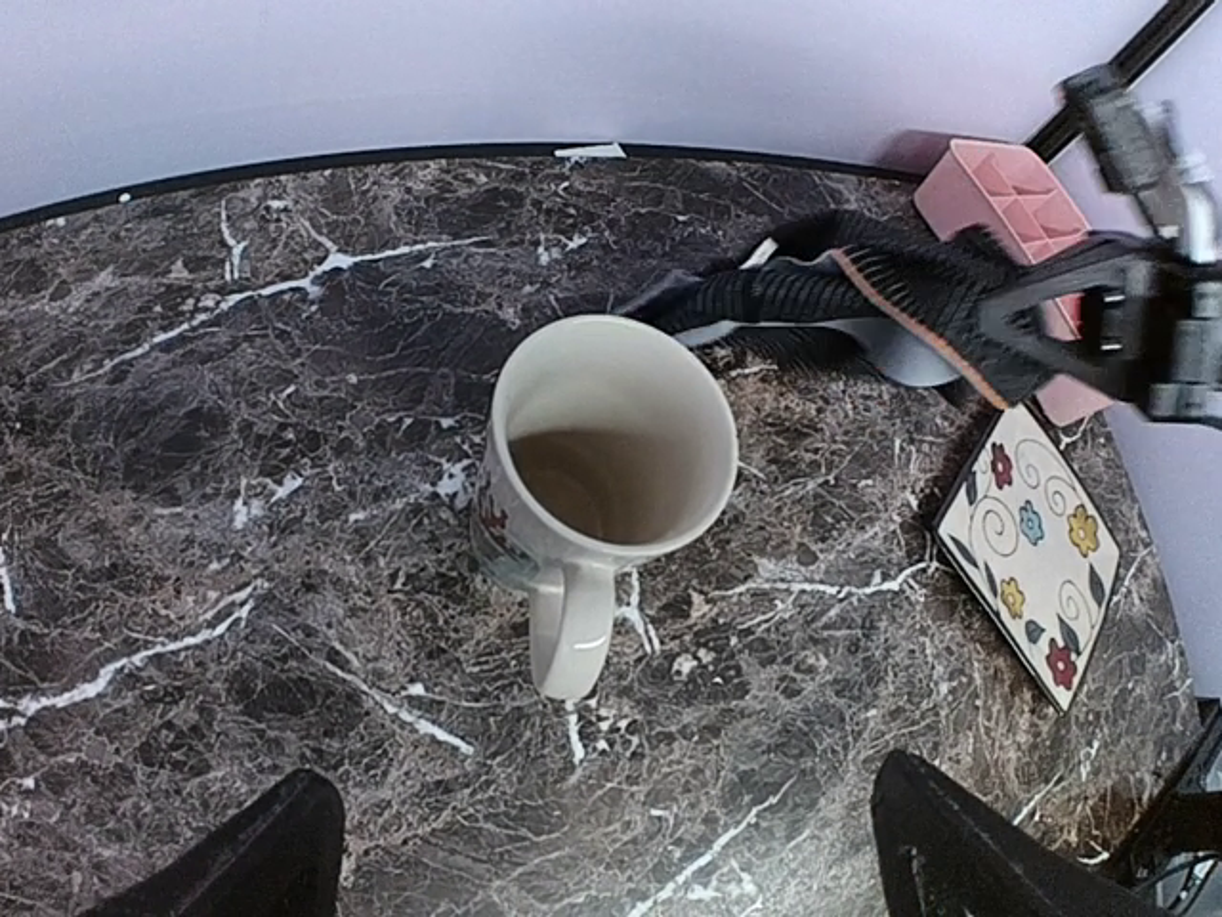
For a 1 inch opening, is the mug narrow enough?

No.

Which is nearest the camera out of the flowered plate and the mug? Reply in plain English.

Between the flowered plate and the mug, the one closer to the camera is the mug.

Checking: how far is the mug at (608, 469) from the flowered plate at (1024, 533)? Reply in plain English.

The distance separating the mug at (608, 469) and the flowered plate at (1024, 533) is roughly 14.9 inches.

